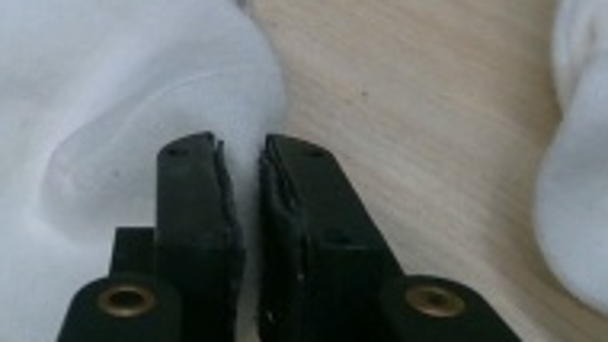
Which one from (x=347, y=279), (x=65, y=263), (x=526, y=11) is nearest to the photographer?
(x=347, y=279)

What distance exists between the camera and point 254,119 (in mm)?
101

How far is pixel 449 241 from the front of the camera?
0.136 meters

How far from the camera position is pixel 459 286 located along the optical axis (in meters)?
0.076

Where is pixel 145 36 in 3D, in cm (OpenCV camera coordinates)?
(-2.6, -2.2, 10.9)

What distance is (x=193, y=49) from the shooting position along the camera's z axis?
10.7cm

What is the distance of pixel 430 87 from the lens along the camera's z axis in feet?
0.489

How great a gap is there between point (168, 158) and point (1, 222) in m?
0.030

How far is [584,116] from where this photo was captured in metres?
0.122

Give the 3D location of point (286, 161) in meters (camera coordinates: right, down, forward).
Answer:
(-0.003, -0.001, 0.092)

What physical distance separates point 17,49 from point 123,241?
4.5 centimetres

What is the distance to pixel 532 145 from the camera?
0.474 feet

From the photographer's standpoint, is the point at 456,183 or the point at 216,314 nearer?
the point at 216,314

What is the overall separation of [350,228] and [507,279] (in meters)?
0.064

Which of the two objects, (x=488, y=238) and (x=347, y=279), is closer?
(x=347, y=279)

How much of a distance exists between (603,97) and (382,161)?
0.129 feet

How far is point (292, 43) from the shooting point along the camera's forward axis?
0.498 ft

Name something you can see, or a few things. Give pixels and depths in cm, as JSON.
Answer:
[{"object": "folded white cotton sock", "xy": [30, 132], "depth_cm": 10.4}]
